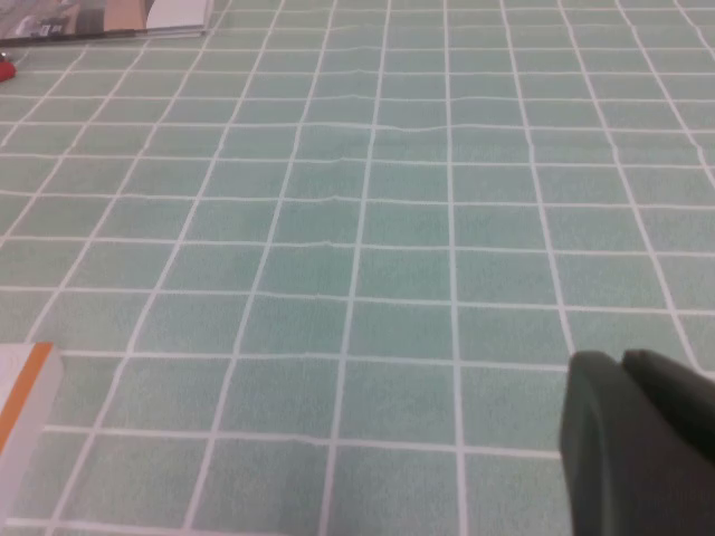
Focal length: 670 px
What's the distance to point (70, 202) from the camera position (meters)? 0.384 m
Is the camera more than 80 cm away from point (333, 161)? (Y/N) N
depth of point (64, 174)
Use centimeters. 40.6 cm
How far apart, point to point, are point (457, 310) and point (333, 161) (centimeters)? 14.2 cm
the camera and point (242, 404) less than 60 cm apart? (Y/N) Y
